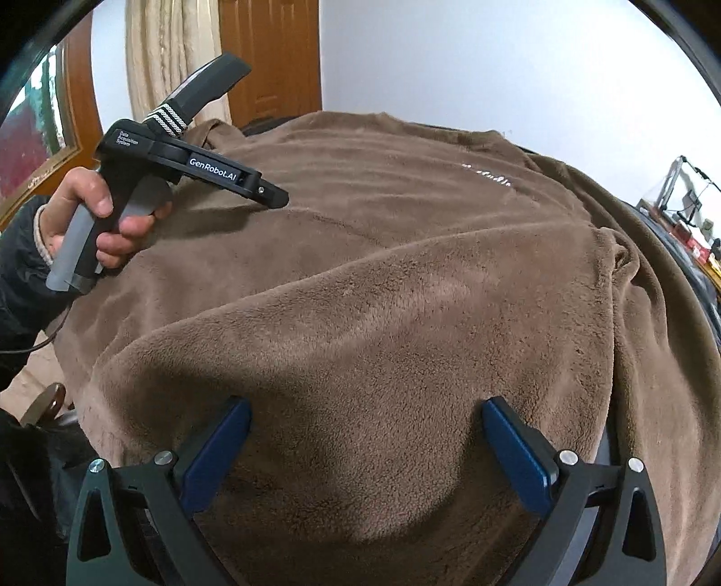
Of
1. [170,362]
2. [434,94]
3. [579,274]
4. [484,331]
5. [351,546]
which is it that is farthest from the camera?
[434,94]

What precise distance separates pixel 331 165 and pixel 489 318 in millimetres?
226

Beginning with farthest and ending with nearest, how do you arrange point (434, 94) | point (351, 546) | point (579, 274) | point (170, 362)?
point (434, 94) > point (579, 274) > point (170, 362) > point (351, 546)

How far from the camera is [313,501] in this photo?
8.3cm

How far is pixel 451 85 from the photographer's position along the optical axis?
3.585 ft

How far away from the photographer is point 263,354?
0.11 meters

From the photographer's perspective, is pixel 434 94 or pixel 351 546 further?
pixel 434 94

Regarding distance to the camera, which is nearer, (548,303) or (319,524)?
(319,524)

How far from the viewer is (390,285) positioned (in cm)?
12.5

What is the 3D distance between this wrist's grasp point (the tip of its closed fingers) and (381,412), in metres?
0.03

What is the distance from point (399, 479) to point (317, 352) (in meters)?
0.06

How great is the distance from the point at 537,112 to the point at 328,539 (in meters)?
1.73

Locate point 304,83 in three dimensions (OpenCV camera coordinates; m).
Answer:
(-0.389, -1.515, 1.308)

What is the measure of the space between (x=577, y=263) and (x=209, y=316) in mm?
240

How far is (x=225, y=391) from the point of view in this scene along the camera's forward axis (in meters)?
0.10

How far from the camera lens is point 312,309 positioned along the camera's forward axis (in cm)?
11.8

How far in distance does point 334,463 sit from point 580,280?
19.2 centimetres

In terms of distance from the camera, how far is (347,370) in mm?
110

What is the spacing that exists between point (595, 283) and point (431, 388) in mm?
157

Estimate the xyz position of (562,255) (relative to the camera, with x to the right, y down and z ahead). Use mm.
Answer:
(146, -44, 163)

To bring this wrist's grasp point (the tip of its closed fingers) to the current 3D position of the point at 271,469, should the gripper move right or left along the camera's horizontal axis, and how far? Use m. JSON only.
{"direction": "left", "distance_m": 0.036}

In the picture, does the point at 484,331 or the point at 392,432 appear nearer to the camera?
the point at 392,432

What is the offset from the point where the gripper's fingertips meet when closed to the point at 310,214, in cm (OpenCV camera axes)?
(-4.0, -11.0, 6.2)

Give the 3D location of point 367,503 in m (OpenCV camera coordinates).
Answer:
(0.001, 0.069, 0.084)

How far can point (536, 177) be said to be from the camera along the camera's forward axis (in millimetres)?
266

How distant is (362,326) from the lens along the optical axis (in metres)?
0.12

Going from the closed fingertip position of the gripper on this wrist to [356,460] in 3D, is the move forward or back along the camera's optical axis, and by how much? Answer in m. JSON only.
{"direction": "back", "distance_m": 0.037}
